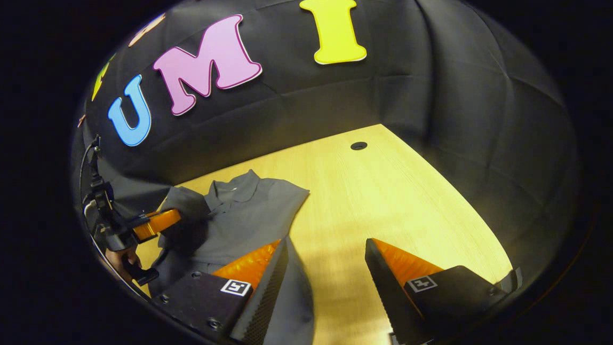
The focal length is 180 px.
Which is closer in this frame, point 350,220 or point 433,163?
point 350,220

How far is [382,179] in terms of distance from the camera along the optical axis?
0.361 meters

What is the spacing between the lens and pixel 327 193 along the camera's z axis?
0.383 meters

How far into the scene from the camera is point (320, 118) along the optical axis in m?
0.565

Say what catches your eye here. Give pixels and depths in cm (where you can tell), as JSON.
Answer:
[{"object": "sleeve", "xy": [183, 203]}, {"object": "shirt", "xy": [250, 208], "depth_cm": 39.0}]

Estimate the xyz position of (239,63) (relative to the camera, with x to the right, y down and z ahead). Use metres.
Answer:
(-0.201, -0.351, 0.368)

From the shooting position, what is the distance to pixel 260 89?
449mm

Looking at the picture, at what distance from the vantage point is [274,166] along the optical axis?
57.7 cm

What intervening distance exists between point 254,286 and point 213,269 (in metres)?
0.281

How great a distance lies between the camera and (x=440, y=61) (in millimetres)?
312

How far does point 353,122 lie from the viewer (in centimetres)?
59.0

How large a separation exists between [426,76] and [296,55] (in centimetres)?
45.9

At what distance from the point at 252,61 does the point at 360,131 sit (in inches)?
18.60

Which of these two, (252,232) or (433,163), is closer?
(252,232)

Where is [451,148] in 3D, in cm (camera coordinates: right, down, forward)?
(50.7, -9.4, 43.5)

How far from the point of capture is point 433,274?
5.8 cm

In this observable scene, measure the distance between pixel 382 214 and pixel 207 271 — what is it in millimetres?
379

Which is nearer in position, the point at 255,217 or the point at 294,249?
the point at 294,249
